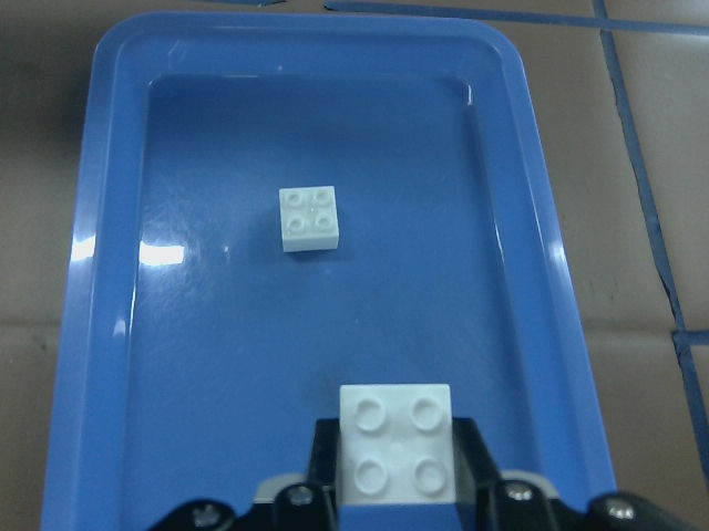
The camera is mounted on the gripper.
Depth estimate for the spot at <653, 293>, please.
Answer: Depth: 322 mm.
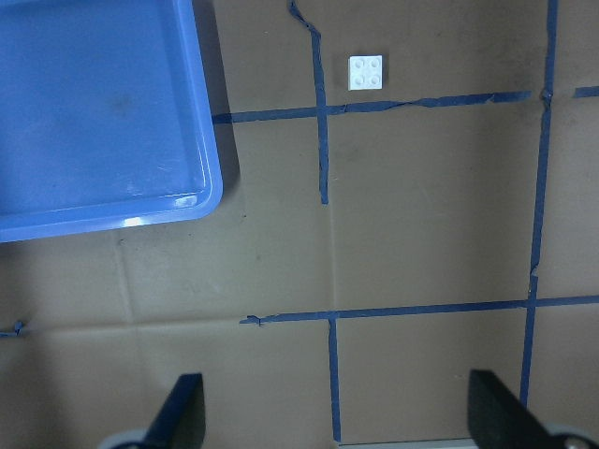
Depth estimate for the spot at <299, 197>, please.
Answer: Depth: 487 mm.
